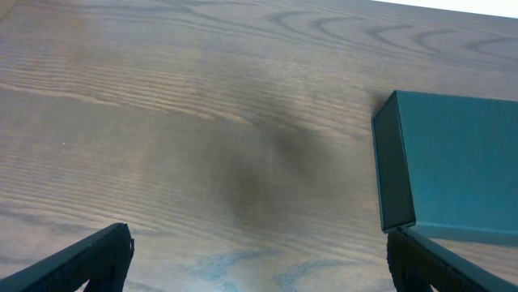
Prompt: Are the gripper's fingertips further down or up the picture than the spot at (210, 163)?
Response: Down

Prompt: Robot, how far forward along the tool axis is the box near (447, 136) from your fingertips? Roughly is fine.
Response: 228 mm

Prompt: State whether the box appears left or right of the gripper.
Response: Right

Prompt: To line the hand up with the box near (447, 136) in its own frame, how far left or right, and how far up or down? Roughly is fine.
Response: Right: 233 mm, down: 61 mm

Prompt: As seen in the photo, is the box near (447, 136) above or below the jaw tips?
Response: Above

